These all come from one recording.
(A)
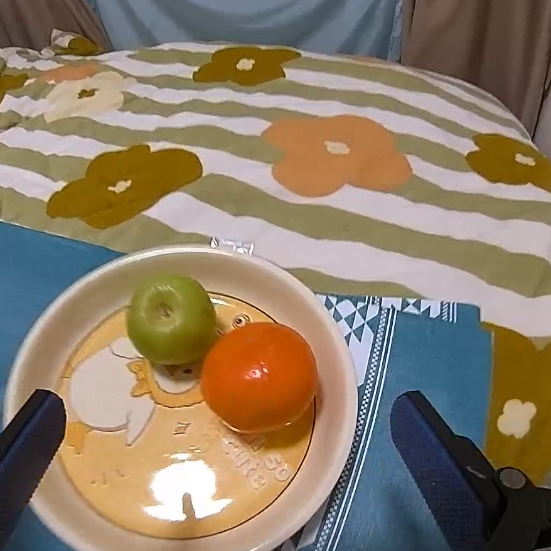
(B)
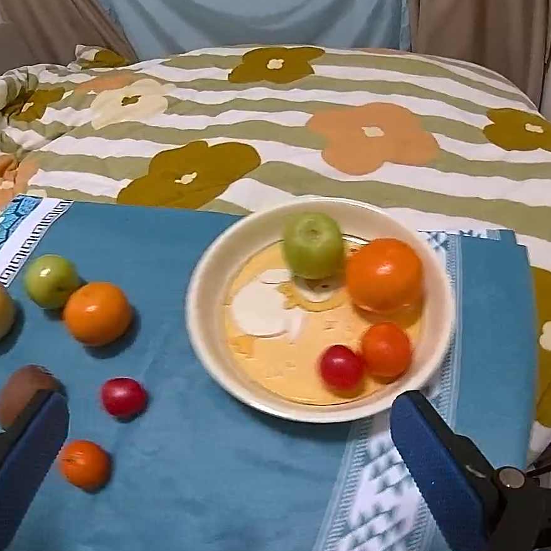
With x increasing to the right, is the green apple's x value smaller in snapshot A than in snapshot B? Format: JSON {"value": "yes"}
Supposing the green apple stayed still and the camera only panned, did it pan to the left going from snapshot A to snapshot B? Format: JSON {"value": "yes"}
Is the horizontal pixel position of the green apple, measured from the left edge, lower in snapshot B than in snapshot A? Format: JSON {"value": "no"}
